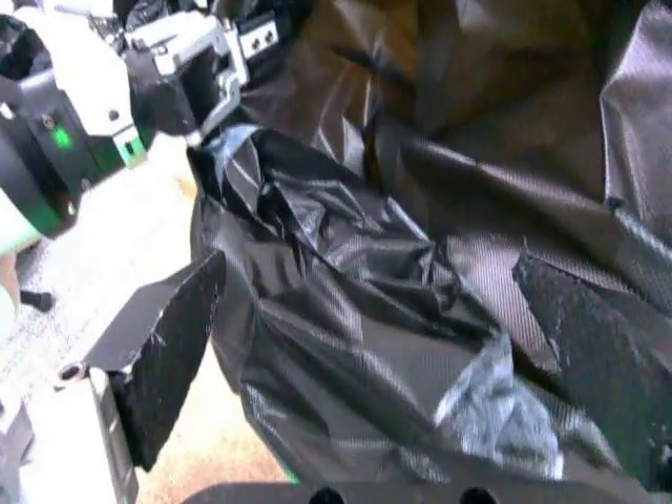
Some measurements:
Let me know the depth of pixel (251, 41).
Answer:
209 mm
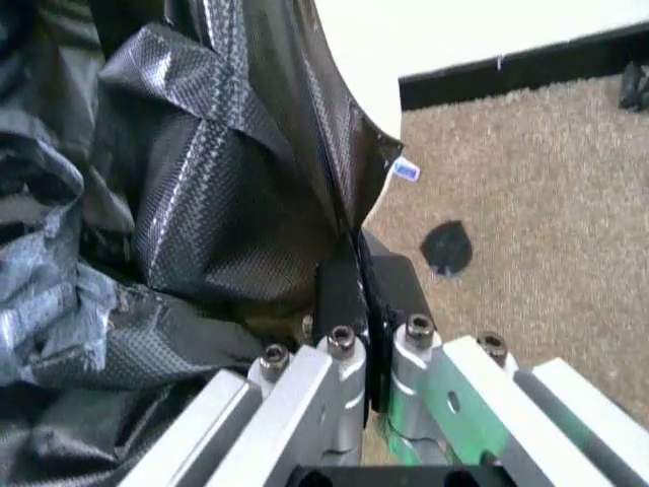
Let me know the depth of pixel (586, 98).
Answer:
431 mm
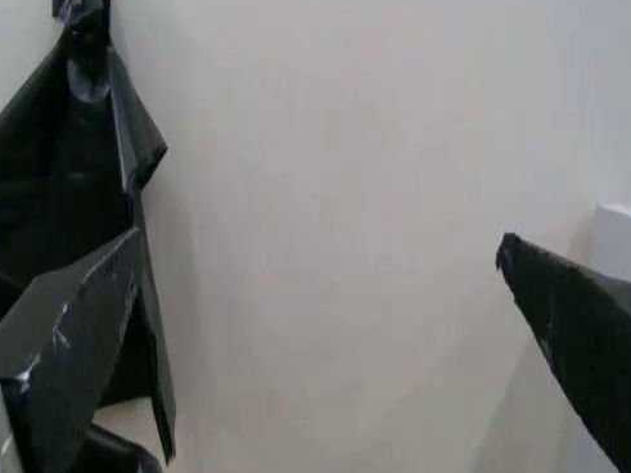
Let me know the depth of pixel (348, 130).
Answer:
512 mm
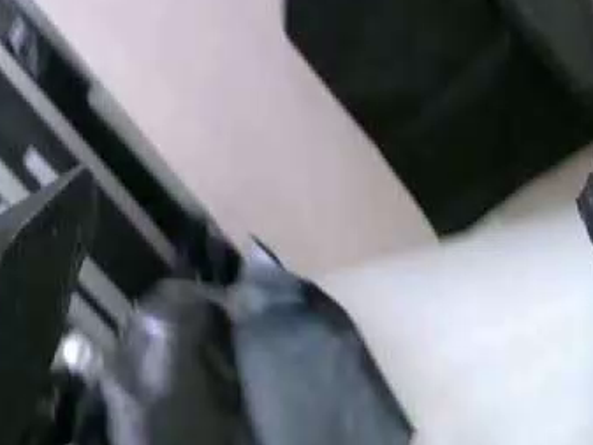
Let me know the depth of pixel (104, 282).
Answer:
1338 mm
